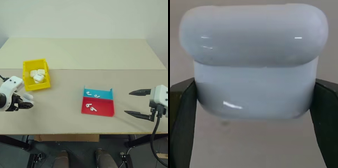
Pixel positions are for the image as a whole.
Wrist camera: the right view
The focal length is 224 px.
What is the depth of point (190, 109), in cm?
8.6
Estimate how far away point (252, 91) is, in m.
0.087
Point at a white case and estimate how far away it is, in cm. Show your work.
Location: (253, 66)
Edge pixels: (194, 61), (317, 61)
Apparent size = 317 - 194 = 123 px
True size ~ 4.6 cm
Distance from the camera = focal length * true size / apparent size = 224 * 4.6 / 123 = 8.4 cm
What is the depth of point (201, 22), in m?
0.076
